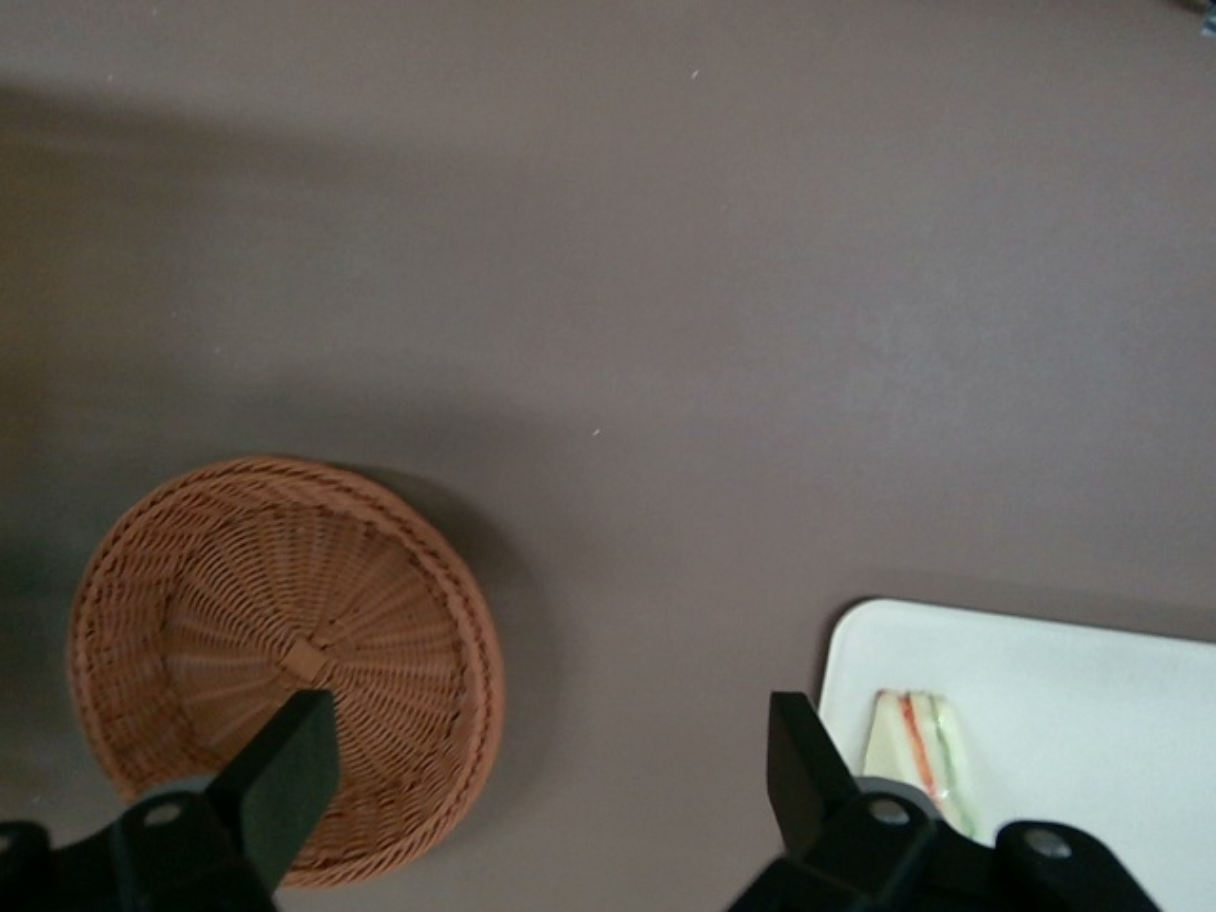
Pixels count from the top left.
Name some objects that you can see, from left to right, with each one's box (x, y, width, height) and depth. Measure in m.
- brown wicker basket: [68, 458, 436, 427]; 0.507 m
- white tray: [819, 600, 397, 312]; 0.495 m

